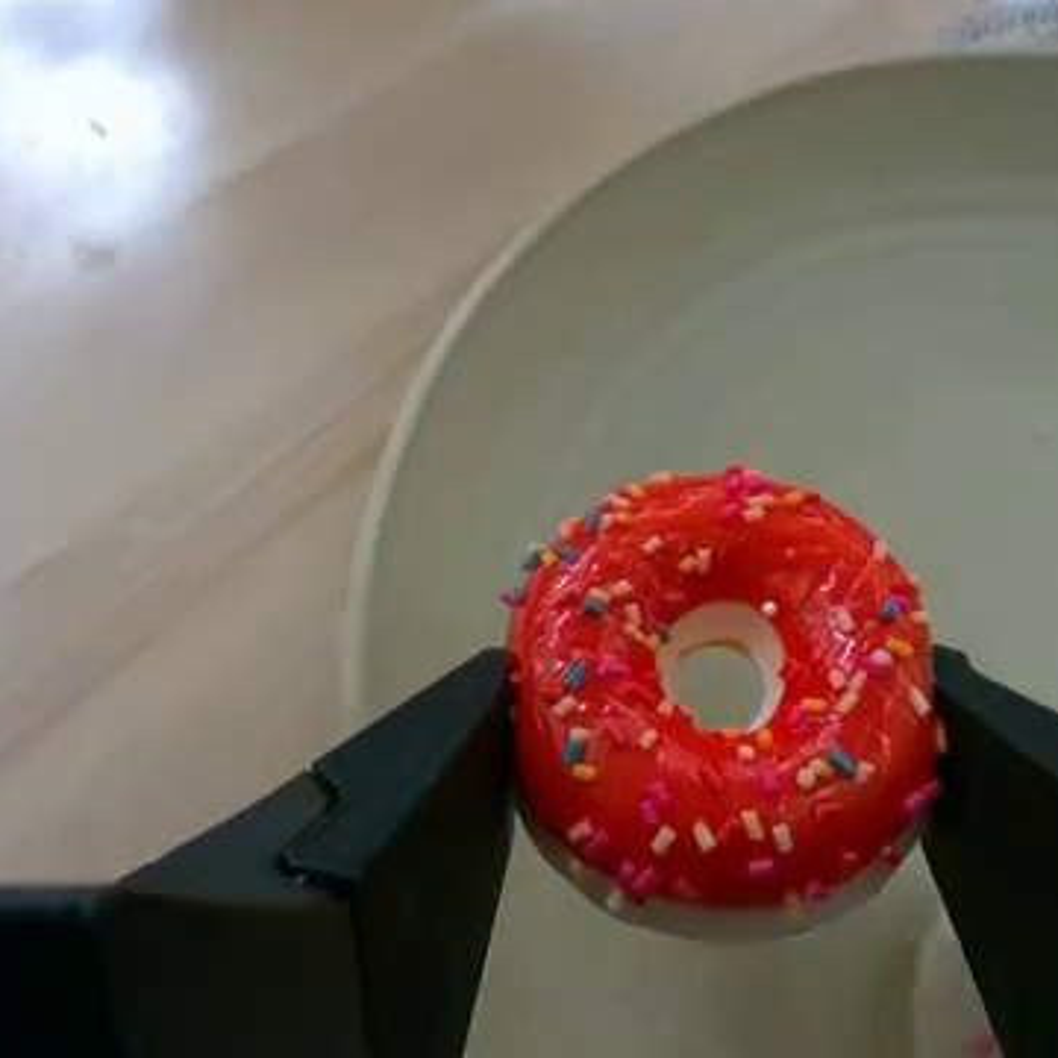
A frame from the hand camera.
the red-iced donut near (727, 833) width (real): 0.04 m
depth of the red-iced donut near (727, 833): 0.08 m
